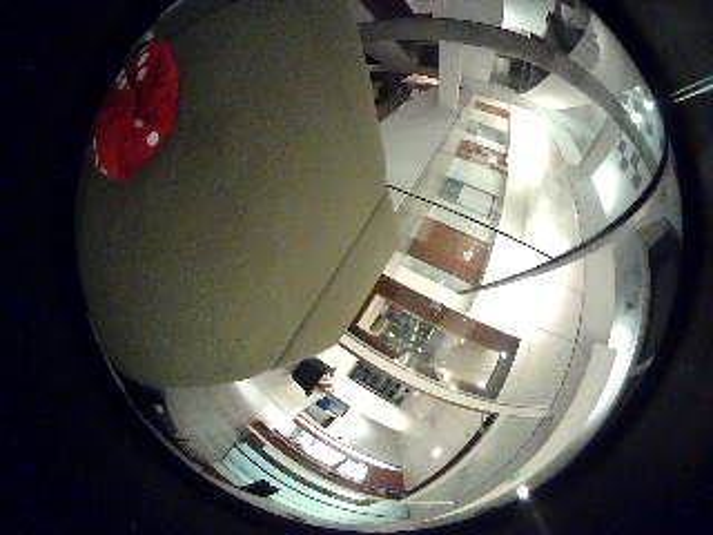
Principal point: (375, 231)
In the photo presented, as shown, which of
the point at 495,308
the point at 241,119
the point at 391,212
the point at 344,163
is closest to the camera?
the point at 241,119

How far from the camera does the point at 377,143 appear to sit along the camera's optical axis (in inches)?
15.58

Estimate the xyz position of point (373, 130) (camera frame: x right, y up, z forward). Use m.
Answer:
(-0.011, 0.218, 0.355)

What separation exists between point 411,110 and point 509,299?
444.7cm

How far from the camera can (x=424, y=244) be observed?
228.6 centimetres

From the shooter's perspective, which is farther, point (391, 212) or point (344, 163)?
point (391, 212)

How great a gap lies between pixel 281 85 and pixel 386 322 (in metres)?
2.02

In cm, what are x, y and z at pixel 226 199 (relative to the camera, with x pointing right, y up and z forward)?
(-18.1, 3.1, 15.5)

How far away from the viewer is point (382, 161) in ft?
1.50

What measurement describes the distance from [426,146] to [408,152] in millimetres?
395

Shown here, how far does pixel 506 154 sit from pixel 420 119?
84.84 inches

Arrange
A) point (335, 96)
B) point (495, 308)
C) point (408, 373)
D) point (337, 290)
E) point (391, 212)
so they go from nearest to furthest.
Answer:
point (335, 96), point (337, 290), point (391, 212), point (408, 373), point (495, 308)

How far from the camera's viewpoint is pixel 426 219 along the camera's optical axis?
2.48m

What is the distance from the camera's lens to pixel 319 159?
0.865 ft

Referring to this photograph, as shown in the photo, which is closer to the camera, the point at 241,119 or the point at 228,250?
the point at 241,119

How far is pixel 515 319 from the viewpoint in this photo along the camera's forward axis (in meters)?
1.45

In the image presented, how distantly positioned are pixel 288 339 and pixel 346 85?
0.62 metres

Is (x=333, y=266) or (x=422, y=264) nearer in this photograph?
(x=333, y=266)

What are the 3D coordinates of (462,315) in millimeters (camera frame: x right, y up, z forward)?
(961, -1024, 1644)

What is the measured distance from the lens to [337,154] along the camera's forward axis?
296 millimetres

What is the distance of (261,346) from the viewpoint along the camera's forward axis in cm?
28.8

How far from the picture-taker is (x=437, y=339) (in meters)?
1.55

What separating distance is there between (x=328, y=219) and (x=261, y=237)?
15.2 centimetres
